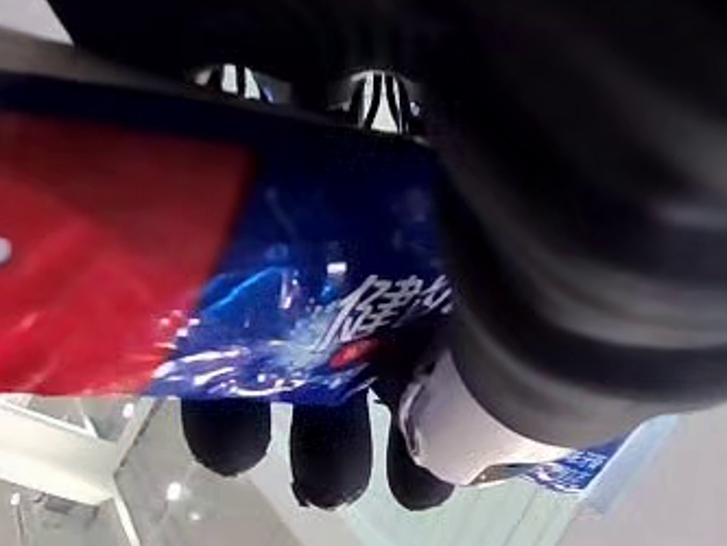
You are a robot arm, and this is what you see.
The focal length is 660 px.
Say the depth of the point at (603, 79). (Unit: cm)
5.8cm
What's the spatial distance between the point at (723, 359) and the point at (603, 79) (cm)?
3.2cm
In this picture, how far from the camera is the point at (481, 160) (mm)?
70mm
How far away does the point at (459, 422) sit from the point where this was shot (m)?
0.098m
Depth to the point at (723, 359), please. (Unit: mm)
68mm
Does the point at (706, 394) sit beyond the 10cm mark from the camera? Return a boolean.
false
